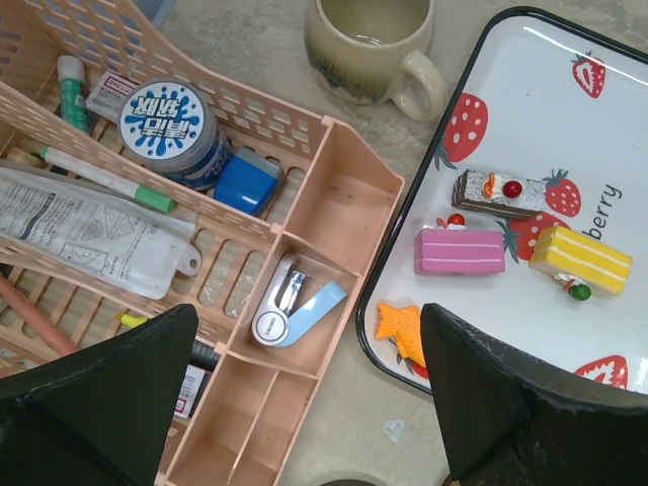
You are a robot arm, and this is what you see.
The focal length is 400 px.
Would cropping away the right half of this picture keep the pink cake in view? Return JSON.
Answer:
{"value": "no"}
Would it be wrong to say the pink cake is in the left half of the picture? Return JSON.
Answer:
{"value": "yes"}
